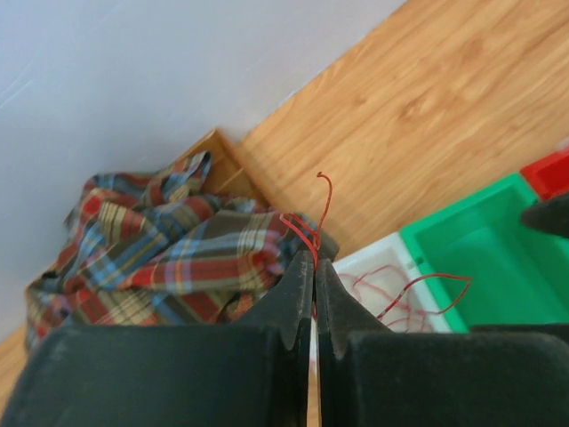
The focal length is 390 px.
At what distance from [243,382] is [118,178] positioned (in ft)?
1.615

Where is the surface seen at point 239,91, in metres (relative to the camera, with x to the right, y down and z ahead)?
(-0.059, -0.163, 0.519)

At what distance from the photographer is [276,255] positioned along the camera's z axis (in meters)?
0.363

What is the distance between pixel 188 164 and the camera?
1.644 ft

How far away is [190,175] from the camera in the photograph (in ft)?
1.513

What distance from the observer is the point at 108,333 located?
0.036 m

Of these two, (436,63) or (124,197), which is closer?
(124,197)

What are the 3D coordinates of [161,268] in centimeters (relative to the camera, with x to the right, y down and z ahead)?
(-10.6, 4.7, 34.1)

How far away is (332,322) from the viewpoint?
0.083 m

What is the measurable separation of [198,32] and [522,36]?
1.317ft

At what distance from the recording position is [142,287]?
0.346 metres

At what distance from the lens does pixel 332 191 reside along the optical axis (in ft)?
1.590

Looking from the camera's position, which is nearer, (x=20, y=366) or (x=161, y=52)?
(x=161, y=52)

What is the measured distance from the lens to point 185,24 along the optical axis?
42.4 cm

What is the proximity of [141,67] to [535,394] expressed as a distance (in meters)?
0.472

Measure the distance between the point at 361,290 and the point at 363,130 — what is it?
0.213 metres

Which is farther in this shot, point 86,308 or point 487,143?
point 487,143
